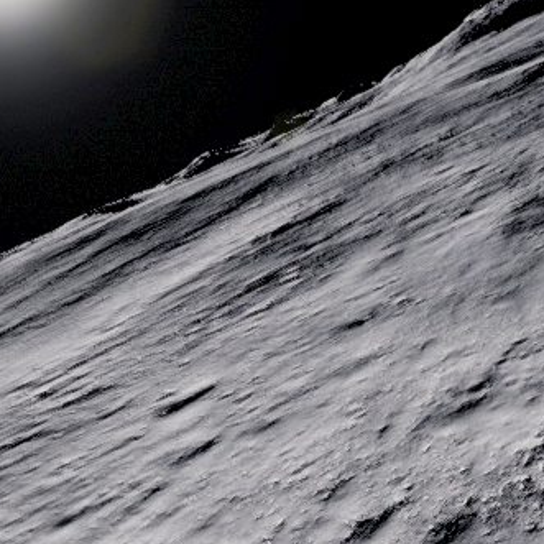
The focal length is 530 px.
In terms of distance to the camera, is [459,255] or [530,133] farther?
[530,133]

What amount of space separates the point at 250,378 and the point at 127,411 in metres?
3.98

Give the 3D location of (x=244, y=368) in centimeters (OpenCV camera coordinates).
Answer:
(-60, 245, 1511)

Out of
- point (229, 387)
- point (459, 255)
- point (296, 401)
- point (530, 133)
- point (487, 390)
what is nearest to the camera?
point (487, 390)

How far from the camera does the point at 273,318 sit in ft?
59.6

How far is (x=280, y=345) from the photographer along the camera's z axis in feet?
50.9

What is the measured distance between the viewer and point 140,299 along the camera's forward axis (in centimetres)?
3281

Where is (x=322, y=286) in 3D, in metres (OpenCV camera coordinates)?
(1.89, 0.43, 18.88)

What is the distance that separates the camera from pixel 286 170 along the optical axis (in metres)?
55.3

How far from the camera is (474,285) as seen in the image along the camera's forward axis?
12.9 metres

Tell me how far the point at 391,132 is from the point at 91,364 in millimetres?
33732

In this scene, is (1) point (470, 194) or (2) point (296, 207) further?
(2) point (296, 207)

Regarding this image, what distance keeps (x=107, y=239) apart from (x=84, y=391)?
49633 millimetres

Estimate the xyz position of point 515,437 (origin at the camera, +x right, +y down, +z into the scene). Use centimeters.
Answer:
(342, 229, 736)

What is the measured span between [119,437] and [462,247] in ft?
34.7

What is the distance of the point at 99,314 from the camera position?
3421cm

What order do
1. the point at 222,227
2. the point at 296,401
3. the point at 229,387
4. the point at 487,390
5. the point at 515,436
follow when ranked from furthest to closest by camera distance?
1. the point at 222,227
2. the point at 229,387
3. the point at 296,401
4. the point at 487,390
5. the point at 515,436

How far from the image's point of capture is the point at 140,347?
2265 cm

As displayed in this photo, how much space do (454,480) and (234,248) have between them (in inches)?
1082

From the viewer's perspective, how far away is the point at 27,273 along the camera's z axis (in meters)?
74.0

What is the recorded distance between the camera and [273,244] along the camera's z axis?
2993 cm

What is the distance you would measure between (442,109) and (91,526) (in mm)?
43783

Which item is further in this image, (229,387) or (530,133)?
(530,133)
